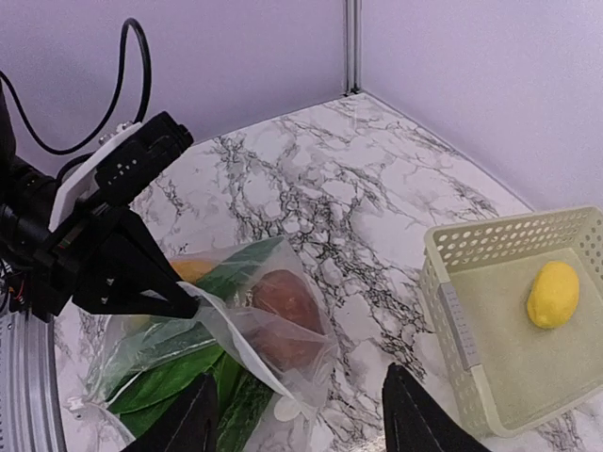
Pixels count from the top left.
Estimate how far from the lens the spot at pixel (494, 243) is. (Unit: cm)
32.7
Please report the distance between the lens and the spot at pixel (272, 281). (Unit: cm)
27.6
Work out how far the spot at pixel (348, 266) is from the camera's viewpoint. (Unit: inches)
15.1
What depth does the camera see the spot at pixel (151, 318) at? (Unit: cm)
23.3
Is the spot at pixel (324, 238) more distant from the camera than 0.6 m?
No.
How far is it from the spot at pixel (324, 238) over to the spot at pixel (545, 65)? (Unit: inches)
16.0
